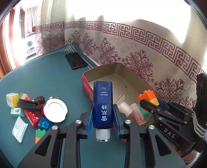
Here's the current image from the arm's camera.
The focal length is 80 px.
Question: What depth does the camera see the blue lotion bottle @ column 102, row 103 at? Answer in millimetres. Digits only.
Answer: 103

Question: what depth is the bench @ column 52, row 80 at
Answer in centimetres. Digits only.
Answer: 27.7

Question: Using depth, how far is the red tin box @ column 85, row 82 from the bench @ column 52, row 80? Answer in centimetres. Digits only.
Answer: 16.5

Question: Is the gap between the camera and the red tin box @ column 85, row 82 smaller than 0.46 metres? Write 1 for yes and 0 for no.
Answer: 1

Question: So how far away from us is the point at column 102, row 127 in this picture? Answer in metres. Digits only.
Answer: 0.096

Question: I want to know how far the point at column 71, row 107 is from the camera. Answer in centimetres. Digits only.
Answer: 22.0

